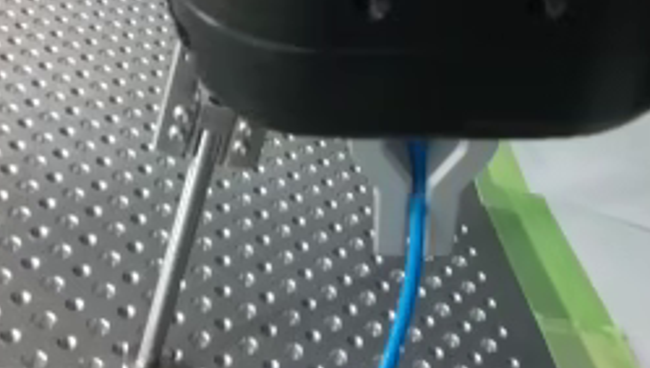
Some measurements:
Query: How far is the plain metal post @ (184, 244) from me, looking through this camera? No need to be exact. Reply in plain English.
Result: The plain metal post @ (184, 244) has a depth from the camera of 265 mm.
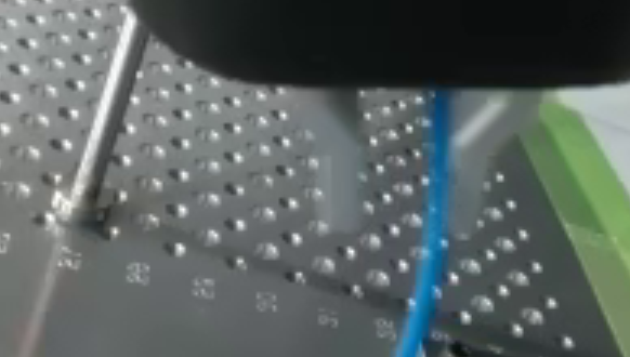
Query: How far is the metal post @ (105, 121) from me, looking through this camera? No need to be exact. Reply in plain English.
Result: The metal post @ (105, 121) has a depth from the camera of 286 mm.
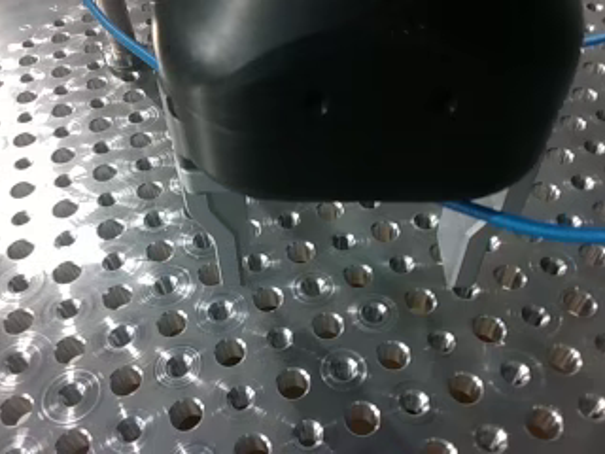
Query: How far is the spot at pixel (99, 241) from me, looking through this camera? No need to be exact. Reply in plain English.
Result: The spot at pixel (99, 241) has a depth from the camera of 189 mm.
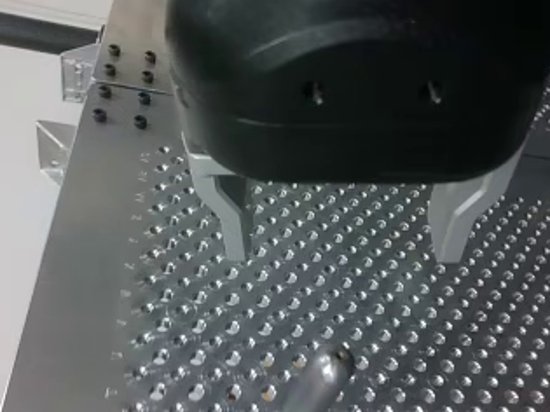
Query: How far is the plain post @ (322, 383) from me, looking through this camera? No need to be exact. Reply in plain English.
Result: The plain post @ (322, 383) has a depth from the camera of 143 mm.
